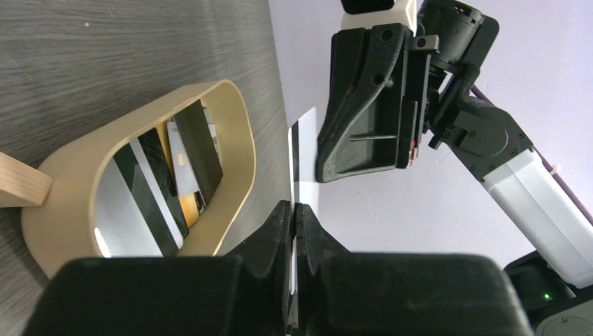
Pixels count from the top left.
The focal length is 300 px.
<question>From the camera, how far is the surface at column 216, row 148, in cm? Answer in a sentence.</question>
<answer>The camera is separated from the surface at column 216, row 148 by 28.7 centimeters.</answer>
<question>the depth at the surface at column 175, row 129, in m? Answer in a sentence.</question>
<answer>From where the picture was taken, the surface at column 175, row 129 is about 0.214 meters away.</answer>
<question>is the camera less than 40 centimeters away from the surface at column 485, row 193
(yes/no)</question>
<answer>No.</answer>
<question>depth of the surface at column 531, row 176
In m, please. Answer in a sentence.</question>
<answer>The camera sees the surface at column 531, row 176 at a depth of 0.288 meters.</answer>
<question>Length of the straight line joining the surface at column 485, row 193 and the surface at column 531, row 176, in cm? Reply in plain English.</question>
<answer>Straight-line distance, the surface at column 485, row 193 to the surface at column 531, row 176: 39.7 centimeters.</answer>
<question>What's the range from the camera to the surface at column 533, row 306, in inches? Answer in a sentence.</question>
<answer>The camera is separated from the surface at column 533, row 306 by 14.0 inches.</answer>
